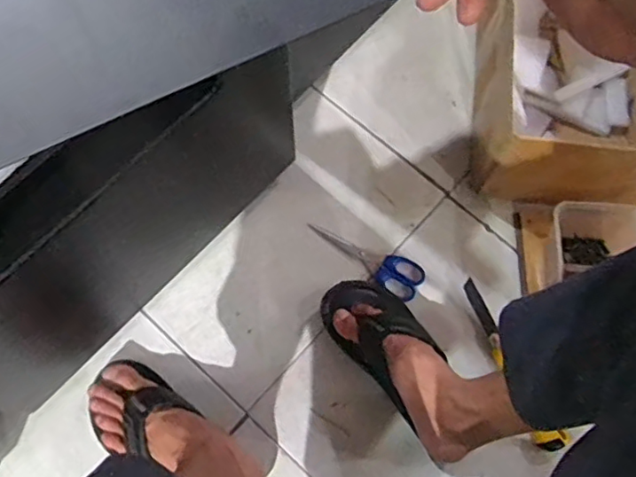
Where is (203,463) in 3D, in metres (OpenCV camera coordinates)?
(-0.119, 0.234, 0.616)

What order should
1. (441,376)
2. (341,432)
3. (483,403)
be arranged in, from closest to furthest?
(483,403)
(441,376)
(341,432)

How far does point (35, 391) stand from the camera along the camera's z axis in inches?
29.01

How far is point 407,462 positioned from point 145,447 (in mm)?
307

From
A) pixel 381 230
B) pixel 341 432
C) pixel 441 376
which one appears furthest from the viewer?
pixel 381 230

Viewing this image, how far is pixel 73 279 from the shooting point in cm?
74.3

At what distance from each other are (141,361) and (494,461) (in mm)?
450

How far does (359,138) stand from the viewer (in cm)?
85.3

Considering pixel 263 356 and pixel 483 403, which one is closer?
pixel 483 403

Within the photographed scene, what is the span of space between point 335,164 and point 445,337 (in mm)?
281

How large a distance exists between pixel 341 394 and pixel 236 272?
208 millimetres

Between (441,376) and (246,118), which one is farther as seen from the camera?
(246,118)

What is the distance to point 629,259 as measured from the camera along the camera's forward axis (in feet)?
1.32

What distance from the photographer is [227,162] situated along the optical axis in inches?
31.38

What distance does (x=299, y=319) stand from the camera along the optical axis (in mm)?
765

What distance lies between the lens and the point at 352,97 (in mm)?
877

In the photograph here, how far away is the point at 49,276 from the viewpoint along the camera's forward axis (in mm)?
735

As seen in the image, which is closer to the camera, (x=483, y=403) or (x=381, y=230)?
(x=483, y=403)

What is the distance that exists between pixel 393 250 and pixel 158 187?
31.9 cm

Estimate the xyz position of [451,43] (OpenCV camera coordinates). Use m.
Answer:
(0.203, -0.297, 0.896)

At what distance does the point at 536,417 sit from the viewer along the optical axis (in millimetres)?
517

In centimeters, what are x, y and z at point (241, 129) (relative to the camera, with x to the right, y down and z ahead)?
(-10.2, -14.6, 79.7)

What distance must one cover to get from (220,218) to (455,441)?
1.334ft
